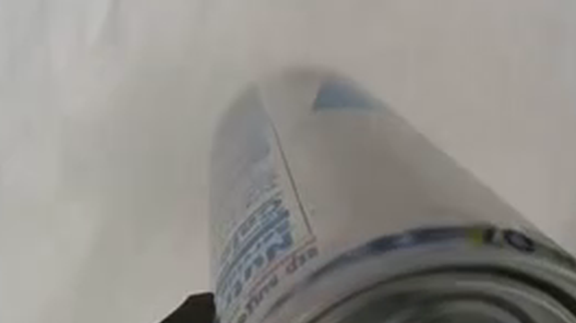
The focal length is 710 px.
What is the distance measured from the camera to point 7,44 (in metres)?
0.253

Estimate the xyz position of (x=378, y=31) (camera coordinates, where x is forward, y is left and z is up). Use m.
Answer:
(0.272, -0.035, 0.049)

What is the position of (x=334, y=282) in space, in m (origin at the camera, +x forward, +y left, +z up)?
(0.077, -0.005, -0.013)

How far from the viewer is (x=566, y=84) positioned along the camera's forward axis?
0.286m

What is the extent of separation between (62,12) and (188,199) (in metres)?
0.080

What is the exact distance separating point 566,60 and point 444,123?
58mm

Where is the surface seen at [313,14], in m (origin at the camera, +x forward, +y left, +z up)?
(0.268, -0.010, 0.055)

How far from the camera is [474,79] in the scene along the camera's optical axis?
0.280m

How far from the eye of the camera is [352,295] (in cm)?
7.7

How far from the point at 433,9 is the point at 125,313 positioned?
6.51 inches

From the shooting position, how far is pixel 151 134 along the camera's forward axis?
263mm

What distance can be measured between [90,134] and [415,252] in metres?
0.203

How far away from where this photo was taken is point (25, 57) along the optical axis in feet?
0.835

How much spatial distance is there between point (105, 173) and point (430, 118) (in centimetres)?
12.6

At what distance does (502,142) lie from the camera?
0.284 metres

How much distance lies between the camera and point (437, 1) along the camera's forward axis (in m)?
0.275

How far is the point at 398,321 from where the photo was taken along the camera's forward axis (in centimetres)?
7.8

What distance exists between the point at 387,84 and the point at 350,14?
3.0 cm
